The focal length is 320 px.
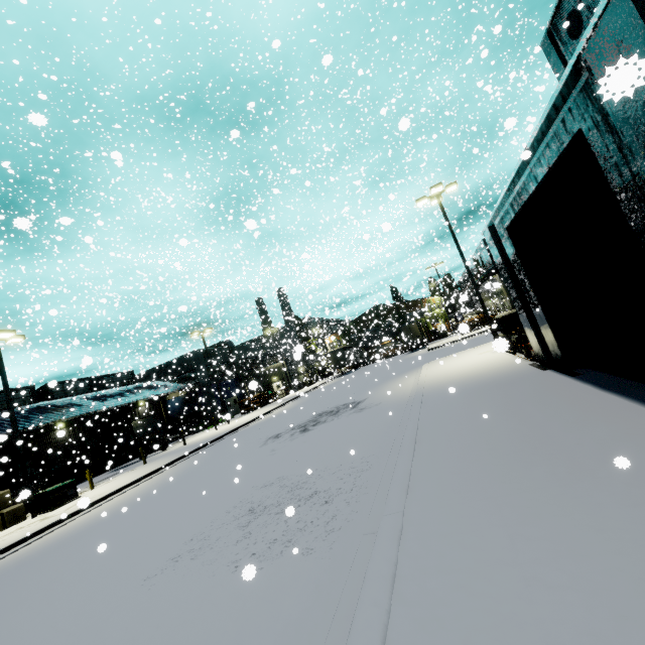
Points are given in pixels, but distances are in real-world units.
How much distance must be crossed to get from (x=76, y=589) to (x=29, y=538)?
359 inches

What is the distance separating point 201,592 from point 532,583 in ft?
15.5

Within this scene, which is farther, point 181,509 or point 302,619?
point 181,509

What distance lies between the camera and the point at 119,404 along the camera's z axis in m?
32.6

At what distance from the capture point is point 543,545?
10.4 ft

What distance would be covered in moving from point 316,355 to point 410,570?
57930 millimetres

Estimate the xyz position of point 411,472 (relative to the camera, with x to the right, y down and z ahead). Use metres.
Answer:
(1.65, 2.77, 5.97)

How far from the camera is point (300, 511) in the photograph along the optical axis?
665 cm

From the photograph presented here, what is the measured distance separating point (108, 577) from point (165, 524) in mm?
2178

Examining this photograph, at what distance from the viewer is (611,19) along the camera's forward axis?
3.29 m

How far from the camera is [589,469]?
4.16 m

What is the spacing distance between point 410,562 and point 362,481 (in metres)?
3.55

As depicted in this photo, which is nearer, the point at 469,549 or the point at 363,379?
the point at 469,549

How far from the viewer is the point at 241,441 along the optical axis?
1928cm

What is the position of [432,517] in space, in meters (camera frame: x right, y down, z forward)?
(1.48, 2.61, 4.32)

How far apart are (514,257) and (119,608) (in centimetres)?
1227

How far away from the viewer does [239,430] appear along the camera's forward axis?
25578 mm

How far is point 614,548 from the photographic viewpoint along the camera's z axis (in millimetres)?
2875

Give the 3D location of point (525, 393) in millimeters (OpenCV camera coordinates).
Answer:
(5205, 1821, 8266)

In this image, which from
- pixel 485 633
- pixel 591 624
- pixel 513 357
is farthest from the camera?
pixel 513 357

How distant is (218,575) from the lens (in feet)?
17.4

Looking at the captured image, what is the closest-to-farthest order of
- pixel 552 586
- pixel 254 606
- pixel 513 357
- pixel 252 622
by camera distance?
1. pixel 552 586
2. pixel 252 622
3. pixel 254 606
4. pixel 513 357

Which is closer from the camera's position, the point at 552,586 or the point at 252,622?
the point at 552,586
